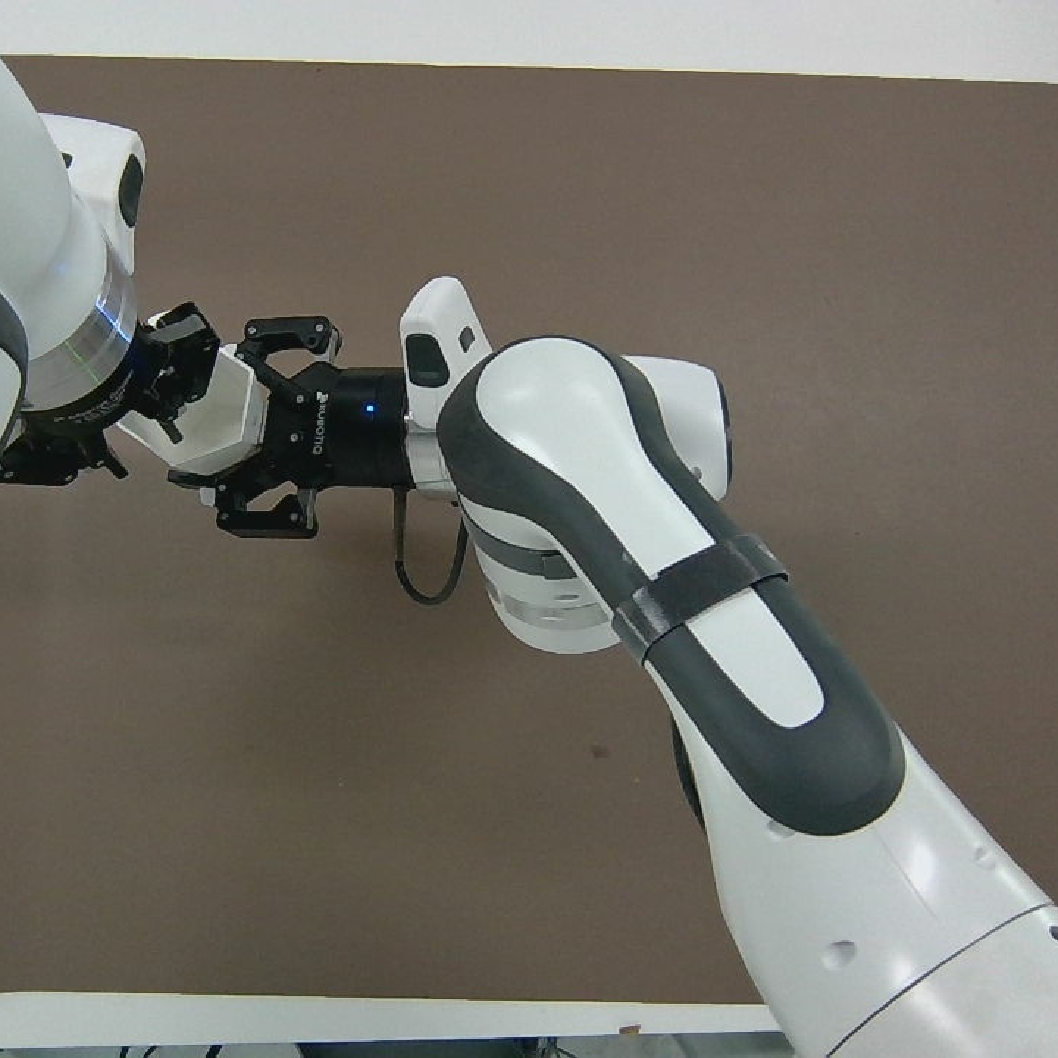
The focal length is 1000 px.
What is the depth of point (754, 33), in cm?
89.1
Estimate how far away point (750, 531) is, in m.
0.849
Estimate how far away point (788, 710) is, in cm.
36.2
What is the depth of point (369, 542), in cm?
85.0
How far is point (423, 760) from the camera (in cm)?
84.0
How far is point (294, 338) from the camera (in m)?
0.649
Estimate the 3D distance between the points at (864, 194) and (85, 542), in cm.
74.0
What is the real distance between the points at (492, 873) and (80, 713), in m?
0.370
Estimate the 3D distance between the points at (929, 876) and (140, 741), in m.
0.643
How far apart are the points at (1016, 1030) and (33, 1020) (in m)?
0.749
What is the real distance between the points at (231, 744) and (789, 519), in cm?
50.9
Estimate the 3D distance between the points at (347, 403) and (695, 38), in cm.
54.7
